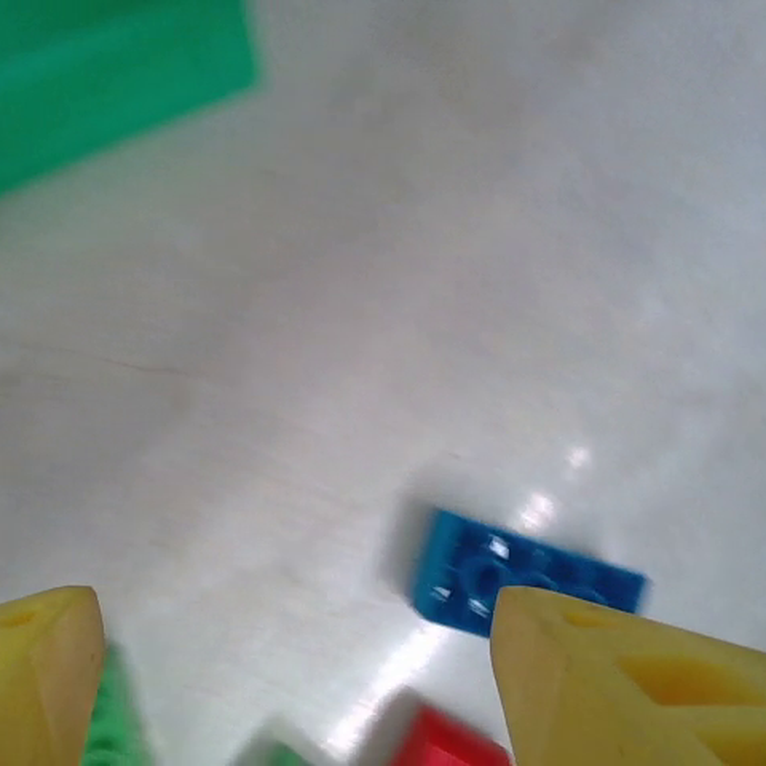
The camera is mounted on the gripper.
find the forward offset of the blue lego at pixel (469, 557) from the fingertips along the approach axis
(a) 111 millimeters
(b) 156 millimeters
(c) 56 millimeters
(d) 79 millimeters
(d) 79 millimeters
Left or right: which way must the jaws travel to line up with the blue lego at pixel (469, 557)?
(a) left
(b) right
(b) right
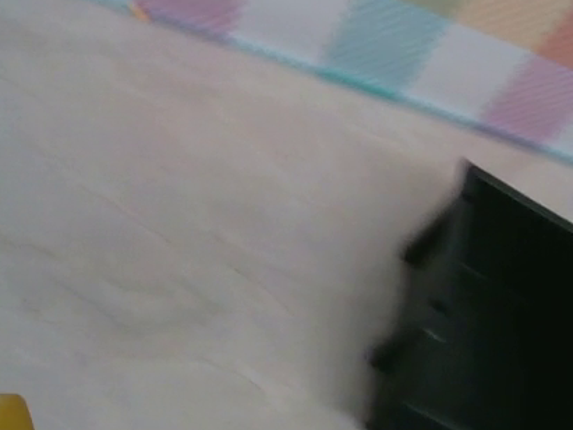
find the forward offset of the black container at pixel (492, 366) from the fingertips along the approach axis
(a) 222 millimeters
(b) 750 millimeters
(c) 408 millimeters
(a) 222 millimeters
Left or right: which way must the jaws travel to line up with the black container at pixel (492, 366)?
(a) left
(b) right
(b) right
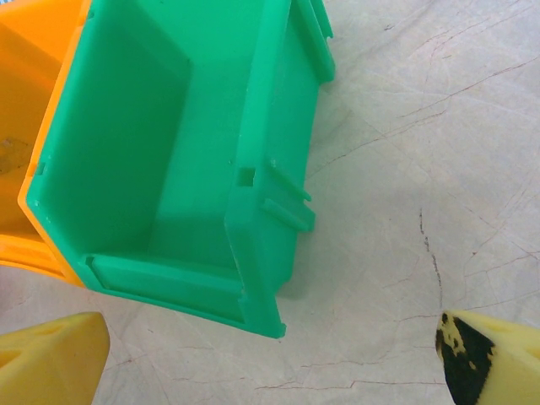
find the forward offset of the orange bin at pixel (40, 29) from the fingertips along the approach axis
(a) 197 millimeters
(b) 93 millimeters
(a) 197 millimeters
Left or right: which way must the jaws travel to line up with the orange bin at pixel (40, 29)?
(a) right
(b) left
(b) left
